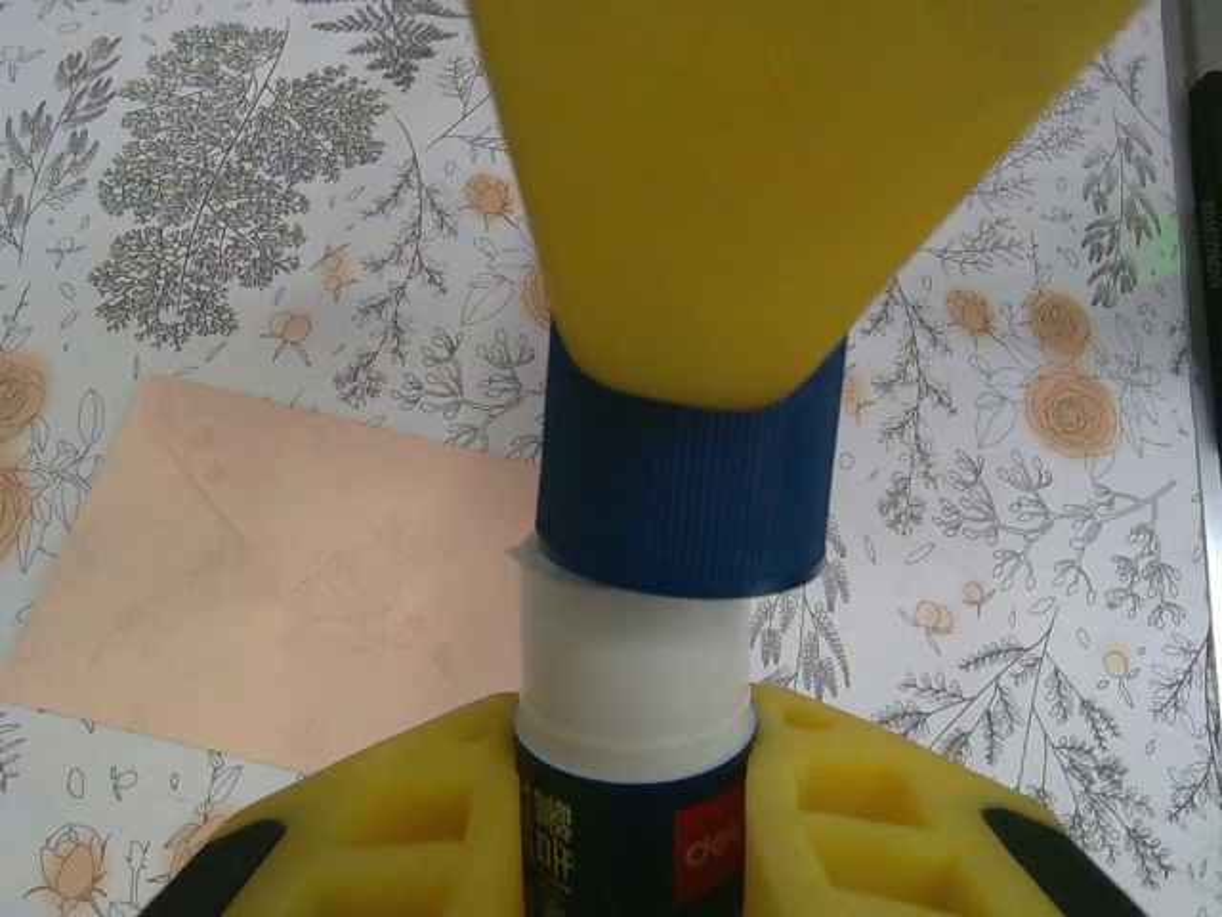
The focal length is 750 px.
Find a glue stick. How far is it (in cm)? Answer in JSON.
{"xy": [631, 824], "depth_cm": 6.8}
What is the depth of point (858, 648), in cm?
25.3
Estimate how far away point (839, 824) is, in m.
0.061
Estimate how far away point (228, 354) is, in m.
0.266
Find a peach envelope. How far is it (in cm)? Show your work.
Position in the image: (270, 575)
Edge pixels: (240, 754), (321, 416)
Apparent size = sqrt((321 - 240)^2 + (754 - 416)^2) = 348 px
Actual size: about 11.1 cm
Depth = focal length * actual size / apparent size = 750 * 11.1 / 348 = 23.9 cm
